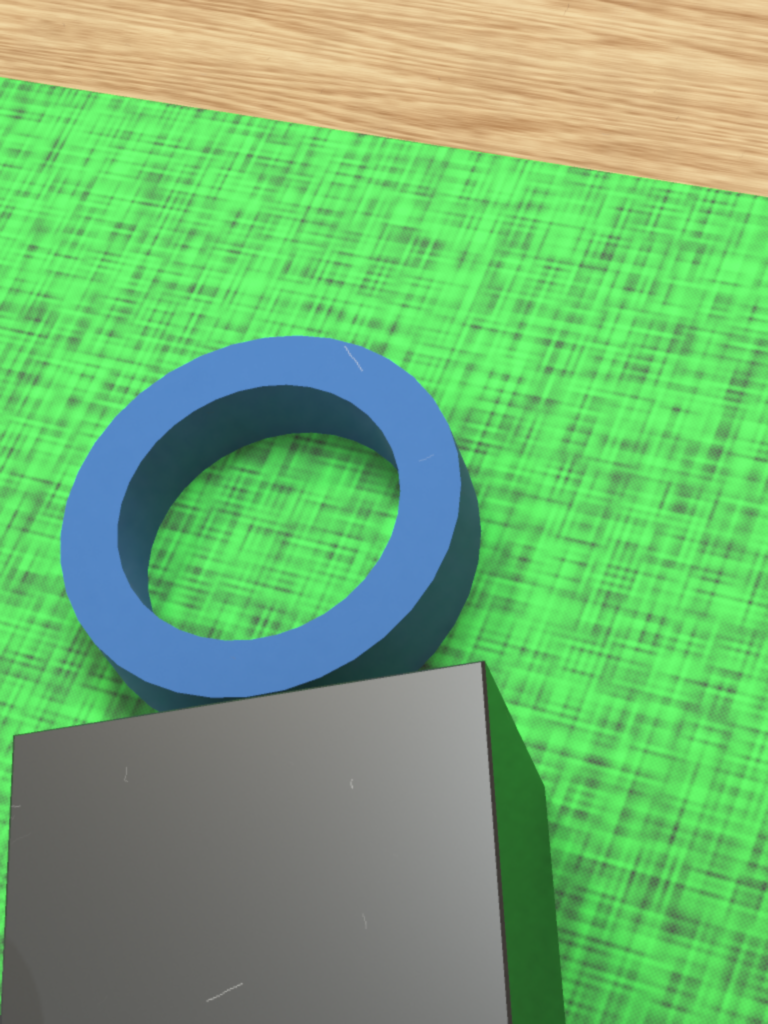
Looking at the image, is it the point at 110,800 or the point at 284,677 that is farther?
the point at 284,677

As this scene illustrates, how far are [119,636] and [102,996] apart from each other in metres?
0.122

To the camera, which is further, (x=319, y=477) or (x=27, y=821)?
(x=319, y=477)

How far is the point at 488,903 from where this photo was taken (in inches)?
18.55

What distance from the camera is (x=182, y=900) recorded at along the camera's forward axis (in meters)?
0.489

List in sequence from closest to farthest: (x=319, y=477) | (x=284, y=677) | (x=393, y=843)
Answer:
1. (x=393, y=843)
2. (x=284, y=677)
3. (x=319, y=477)

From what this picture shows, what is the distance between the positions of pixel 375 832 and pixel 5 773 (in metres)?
0.149

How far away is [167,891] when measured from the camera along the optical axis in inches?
19.33

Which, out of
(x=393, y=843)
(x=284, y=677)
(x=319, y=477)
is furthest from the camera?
(x=319, y=477)

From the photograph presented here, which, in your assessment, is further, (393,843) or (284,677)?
(284,677)

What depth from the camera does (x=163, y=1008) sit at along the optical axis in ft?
1.567

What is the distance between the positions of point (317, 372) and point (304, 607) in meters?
0.062

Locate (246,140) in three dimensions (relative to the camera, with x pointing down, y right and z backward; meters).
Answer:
(-0.111, -0.041, -0.690)

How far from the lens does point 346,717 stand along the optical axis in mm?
501

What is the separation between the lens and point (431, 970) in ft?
1.532

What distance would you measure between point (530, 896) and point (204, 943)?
0.074m

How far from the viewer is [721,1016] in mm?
519

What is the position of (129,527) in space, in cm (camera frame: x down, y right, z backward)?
(0.4, -6.7, -60.8)

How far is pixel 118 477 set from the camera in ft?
1.995

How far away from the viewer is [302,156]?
681 millimetres

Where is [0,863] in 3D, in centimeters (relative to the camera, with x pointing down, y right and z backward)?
(8.9, -9.8, -58.6)

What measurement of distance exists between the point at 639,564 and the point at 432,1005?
157 mm

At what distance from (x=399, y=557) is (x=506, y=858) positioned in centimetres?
11.0
